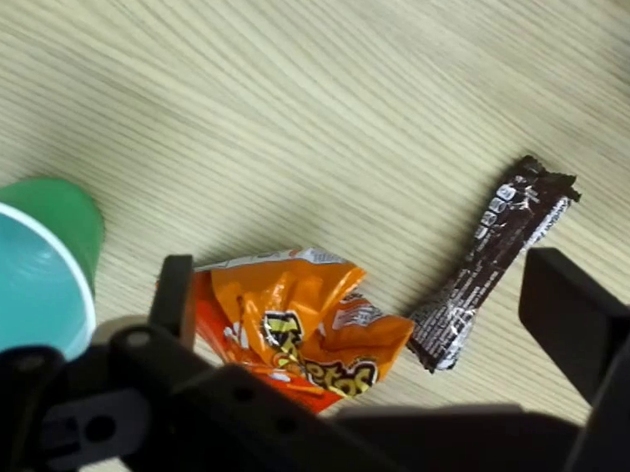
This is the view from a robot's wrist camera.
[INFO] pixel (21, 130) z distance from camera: 304 mm
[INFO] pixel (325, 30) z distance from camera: 314 mm
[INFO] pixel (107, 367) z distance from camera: 110 mm
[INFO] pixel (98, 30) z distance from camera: 296 mm
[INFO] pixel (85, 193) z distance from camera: 314 mm
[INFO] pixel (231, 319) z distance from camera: 312 mm
